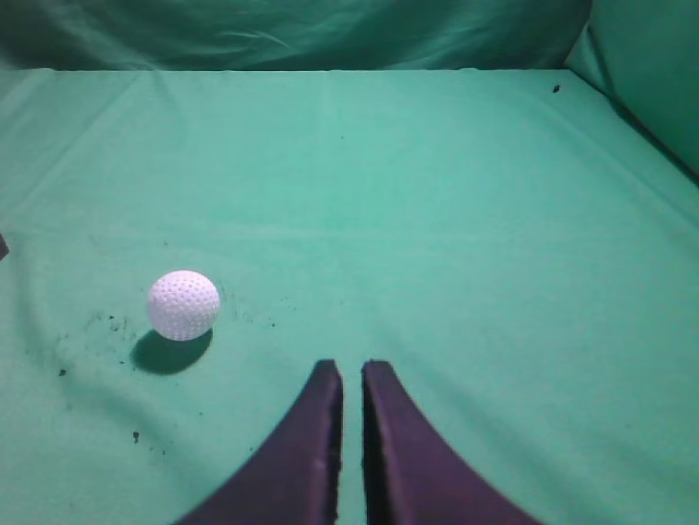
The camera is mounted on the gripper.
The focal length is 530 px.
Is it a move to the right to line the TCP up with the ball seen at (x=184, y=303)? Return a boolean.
false
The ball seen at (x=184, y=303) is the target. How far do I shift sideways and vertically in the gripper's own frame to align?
It's 8.7 cm left and 7.9 cm down in the gripper's frame.
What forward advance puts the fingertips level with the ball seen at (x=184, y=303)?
That'd be 15.7 cm.
